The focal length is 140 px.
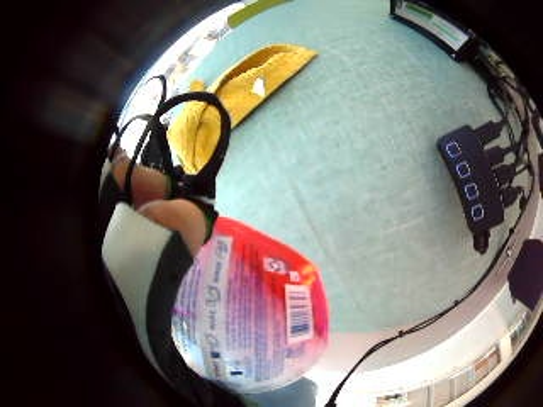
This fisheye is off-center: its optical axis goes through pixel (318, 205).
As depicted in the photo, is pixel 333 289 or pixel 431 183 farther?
pixel 333 289

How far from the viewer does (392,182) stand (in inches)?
4.37

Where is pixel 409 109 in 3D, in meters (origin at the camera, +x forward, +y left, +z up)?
(0.090, -0.085, 0.090)

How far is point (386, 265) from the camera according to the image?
124 mm

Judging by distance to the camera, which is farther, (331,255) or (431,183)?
(331,255)

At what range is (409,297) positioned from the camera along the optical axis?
12.2cm

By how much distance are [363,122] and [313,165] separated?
0.062m

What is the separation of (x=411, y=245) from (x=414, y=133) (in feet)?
0.351

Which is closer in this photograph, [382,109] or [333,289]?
[382,109]

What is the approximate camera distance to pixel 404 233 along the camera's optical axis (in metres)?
0.115

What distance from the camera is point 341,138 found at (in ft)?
0.376

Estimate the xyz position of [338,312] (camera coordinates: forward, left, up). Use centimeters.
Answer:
(15.4, -2.8, -15.0)

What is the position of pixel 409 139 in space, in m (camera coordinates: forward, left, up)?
(0.098, -0.082, 0.059)

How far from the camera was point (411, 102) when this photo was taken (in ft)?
0.287

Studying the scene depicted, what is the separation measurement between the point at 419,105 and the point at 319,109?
0.327 feet

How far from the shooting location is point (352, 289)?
14.0cm

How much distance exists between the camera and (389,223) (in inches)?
4.62

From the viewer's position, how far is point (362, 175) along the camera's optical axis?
0.118 m

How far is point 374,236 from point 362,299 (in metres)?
0.086

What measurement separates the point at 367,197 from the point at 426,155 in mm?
72
